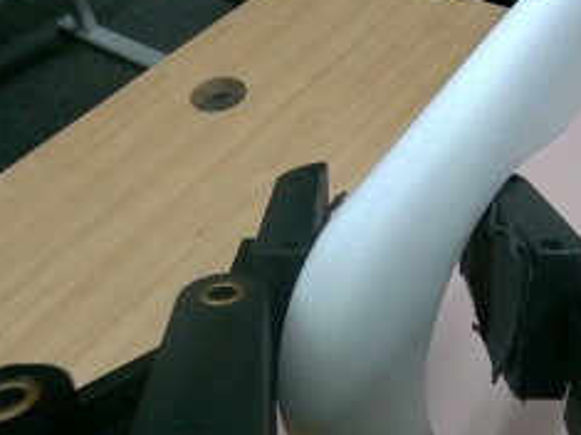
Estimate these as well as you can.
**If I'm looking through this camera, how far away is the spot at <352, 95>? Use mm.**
That's 462 mm.

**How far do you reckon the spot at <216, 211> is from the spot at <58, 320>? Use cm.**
I'd say 12.4 cm.

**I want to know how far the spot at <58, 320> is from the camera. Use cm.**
Depth: 36.4 cm.

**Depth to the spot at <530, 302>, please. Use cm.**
Roughly 7.5 cm from the viewpoint.

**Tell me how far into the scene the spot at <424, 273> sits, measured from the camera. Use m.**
Around 0.082 m.

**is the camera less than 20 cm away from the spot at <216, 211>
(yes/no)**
no

